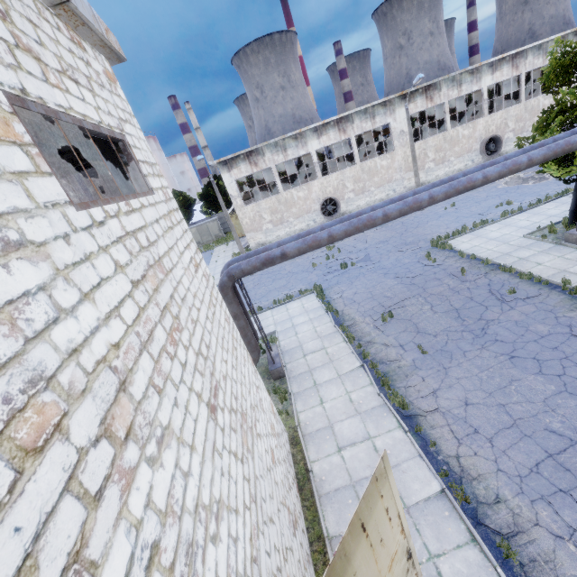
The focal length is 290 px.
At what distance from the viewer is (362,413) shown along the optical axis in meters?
9.68

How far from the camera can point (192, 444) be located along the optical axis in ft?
10.8

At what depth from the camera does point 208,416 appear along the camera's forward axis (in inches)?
158

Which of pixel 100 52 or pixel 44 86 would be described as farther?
pixel 100 52

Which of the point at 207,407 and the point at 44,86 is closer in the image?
the point at 44,86

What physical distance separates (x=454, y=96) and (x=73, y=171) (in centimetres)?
3417

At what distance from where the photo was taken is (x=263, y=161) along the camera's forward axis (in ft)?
89.5

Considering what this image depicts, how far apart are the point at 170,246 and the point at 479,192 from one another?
29384mm

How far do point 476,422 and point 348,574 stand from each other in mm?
6676

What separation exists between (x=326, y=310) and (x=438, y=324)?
5.72m

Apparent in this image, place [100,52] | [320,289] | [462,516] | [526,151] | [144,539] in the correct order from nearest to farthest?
[144,539] → [100,52] → [462,516] → [526,151] → [320,289]

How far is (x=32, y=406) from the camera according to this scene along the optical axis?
1.65 m

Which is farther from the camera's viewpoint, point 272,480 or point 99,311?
point 272,480

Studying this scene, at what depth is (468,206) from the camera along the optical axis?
78.1 ft

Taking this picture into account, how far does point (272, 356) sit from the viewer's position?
13164 millimetres

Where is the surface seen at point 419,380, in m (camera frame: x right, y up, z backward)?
(4.56, -3.21, -10.02)

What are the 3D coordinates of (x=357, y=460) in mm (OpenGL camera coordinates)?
(1998, -4976, -8359)

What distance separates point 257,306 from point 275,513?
1511cm

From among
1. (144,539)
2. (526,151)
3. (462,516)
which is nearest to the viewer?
(144,539)

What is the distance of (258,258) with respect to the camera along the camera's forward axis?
1070 centimetres

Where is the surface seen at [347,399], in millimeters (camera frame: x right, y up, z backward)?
(2125, -4007, -10383)

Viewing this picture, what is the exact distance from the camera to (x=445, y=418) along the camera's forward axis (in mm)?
8586

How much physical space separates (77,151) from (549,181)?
30471 millimetres
